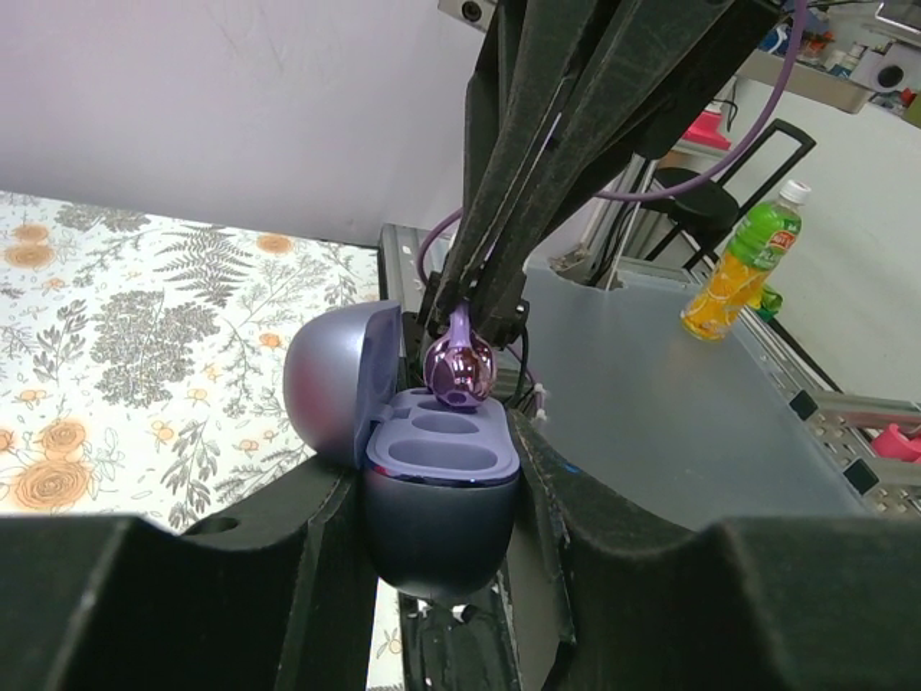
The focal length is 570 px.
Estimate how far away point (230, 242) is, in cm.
64.6
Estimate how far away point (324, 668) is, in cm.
7.6
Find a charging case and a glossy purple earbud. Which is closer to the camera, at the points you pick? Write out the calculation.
Charging case: pixel (433, 553), depth ≈ 8.9 cm
Glossy purple earbud: pixel (458, 370), depth ≈ 12.0 cm
Compare the depths: 8.9 < 12.0
Answer: charging case
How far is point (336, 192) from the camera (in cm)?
71.0
